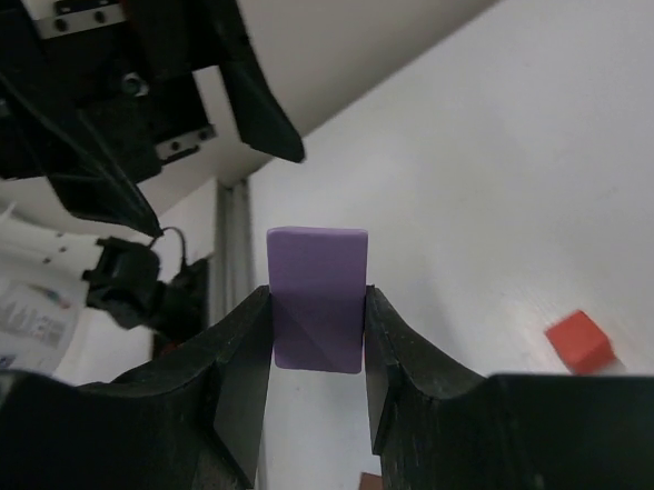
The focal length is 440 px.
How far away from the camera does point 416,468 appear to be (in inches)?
2.52

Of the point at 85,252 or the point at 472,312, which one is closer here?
the point at 472,312

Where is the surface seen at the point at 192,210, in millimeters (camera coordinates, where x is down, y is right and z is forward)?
(-62, -238, 781)

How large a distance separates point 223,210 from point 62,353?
382mm

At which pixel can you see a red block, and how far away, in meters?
(578, 342), 0.291 meters

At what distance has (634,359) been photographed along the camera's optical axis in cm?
29.2

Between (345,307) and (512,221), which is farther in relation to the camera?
(512,221)

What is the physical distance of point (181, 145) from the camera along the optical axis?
0.28 meters

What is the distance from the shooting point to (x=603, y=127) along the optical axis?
409 mm

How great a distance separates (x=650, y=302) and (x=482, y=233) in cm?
14.9

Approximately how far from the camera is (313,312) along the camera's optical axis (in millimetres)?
142

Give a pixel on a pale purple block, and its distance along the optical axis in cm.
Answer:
(317, 260), 13.5 cm

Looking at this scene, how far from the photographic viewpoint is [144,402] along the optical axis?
5.0cm

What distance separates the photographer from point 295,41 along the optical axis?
25.47 inches

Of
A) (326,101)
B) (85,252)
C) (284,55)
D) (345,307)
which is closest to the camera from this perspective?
(345,307)

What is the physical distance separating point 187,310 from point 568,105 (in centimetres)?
50.3

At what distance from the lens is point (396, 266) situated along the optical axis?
1.507 ft

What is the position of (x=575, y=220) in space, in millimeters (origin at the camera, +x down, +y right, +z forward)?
(-21, 216, 372)

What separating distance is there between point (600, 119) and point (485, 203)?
13.5cm
